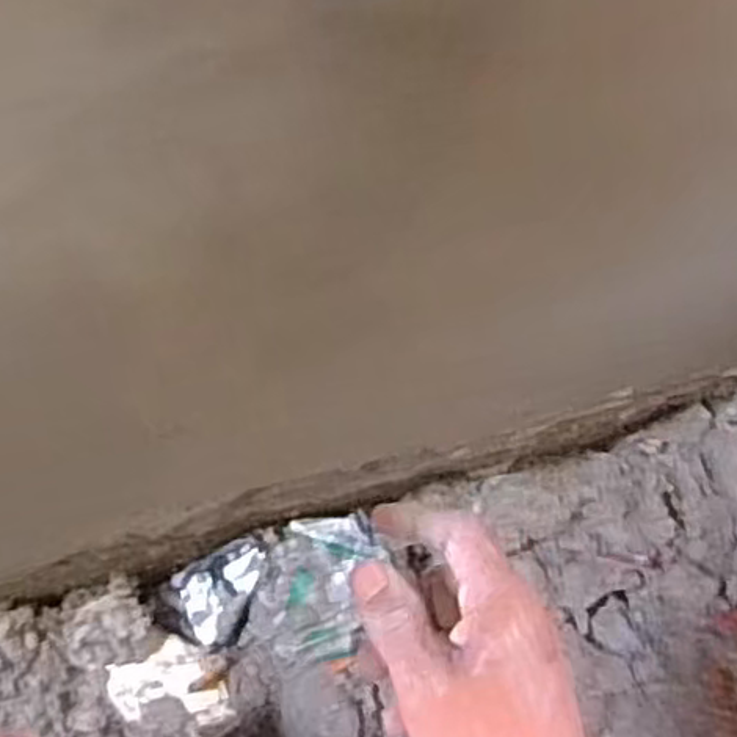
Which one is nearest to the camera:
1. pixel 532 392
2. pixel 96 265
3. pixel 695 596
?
pixel 96 265

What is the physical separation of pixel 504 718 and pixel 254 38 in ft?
0.89

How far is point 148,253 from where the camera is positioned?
52.3 cm

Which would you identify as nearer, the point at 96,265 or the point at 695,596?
the point at 96,265

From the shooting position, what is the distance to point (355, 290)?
586 millimetres

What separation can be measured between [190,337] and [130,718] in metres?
0.42

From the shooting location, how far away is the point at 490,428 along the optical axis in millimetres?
783

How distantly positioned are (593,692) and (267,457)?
0.33 meters

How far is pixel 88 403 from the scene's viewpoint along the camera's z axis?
0.64 m

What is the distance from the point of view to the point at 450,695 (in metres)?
0.37

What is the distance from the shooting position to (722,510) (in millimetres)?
866

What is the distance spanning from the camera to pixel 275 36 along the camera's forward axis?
1.375 ft

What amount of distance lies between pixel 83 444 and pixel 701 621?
0.51 metres

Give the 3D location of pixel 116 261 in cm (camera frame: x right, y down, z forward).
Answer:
(-11.8, -5.0, 52.7)

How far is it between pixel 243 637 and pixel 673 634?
35.8cm

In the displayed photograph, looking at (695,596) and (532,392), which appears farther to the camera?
(695,596)

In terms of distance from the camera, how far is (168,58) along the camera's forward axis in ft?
1.37

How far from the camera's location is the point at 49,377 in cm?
61.1

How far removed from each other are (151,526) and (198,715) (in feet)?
0.62

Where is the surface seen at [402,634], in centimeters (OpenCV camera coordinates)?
(1.3, 10.0, 39.1)

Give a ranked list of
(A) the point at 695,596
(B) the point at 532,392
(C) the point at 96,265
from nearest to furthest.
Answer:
(C) the point at 96,265 → (B) the point at 532,392 → (A) the point at 695,596

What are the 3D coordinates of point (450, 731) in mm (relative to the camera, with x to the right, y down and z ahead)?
(29, 130, 368)
